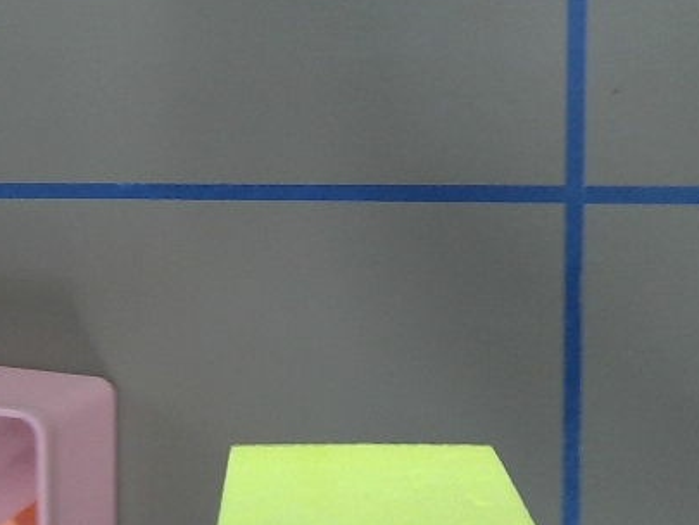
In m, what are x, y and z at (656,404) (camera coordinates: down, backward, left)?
(0.079, -0.454, -0.170)

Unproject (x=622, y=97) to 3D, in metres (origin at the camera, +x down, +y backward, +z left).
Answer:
(-0.090, -0.436, -0.148)

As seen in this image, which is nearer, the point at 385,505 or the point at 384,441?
the point at 385,505

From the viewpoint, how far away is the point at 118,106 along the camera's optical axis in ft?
1.60

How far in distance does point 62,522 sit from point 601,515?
301 mm

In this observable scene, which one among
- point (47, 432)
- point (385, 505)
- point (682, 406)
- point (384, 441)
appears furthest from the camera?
point (384, 441)

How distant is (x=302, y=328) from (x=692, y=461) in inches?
9.07

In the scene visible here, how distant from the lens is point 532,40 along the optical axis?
44.0 centimetres

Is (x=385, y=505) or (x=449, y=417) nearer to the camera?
(x=385, y=505)

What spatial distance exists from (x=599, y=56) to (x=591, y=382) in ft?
0.59

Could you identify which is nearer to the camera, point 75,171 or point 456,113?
point 456,113

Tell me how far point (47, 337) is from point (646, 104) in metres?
0.39

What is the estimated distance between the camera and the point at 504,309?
1.515ft

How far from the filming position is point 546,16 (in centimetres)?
43.7

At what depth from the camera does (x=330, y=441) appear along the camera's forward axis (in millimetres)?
490

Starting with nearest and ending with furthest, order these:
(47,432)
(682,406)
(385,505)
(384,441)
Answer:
(385,505) < (47,432) < (682,406) < (384,441)

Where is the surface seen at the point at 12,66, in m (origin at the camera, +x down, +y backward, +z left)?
(-0.126, -0.496, 0.216)

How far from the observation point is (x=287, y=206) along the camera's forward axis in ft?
1.56

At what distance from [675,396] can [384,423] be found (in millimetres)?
163

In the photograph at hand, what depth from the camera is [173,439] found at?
50.8 cm

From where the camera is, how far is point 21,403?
1.396ft

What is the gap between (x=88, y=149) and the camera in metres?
0.49

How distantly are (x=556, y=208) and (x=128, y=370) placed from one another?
282 mm
